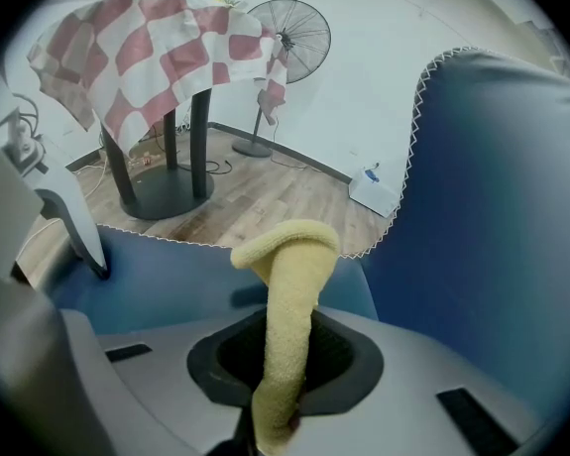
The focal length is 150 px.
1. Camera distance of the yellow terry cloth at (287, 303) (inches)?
3.3 inches.
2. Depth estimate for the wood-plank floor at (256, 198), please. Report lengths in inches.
37.6 inches.
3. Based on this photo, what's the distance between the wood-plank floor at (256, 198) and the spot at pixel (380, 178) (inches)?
55.2 inches.
